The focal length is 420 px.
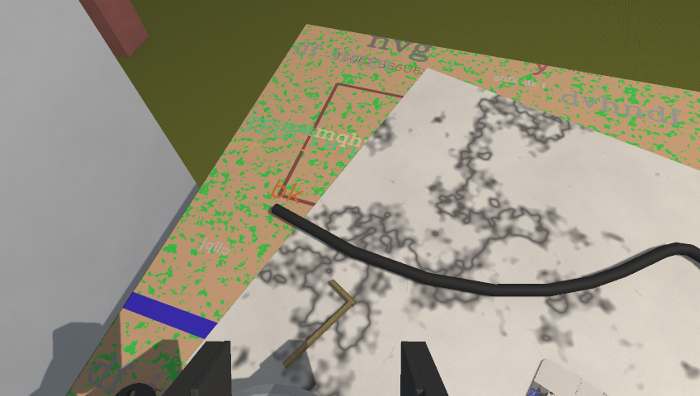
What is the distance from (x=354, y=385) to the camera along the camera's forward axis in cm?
19.7

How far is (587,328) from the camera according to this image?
20.5 centimetres

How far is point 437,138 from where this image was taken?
276 mm

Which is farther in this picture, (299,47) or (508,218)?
(299,47)

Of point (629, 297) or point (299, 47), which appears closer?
point (629, 297)

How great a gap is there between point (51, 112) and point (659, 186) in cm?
54.9

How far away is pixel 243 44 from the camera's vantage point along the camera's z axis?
1.845 metres

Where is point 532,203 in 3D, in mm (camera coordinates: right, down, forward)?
(108, 3, 245)

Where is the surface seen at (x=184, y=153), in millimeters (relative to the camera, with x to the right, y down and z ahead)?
(-605, -161, 1519)

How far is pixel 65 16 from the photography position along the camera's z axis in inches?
17.09

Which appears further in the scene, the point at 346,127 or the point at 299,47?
the point at 299,47

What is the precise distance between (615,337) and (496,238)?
72 mm

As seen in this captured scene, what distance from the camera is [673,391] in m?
0.188

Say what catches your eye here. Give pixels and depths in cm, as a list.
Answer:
- hex key [324, 326]: 21.0 cm

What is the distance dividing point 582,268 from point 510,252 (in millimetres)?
37

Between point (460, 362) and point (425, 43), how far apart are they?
69.50 inches

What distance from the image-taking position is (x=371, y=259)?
0.225m

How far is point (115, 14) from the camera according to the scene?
171.0 cm
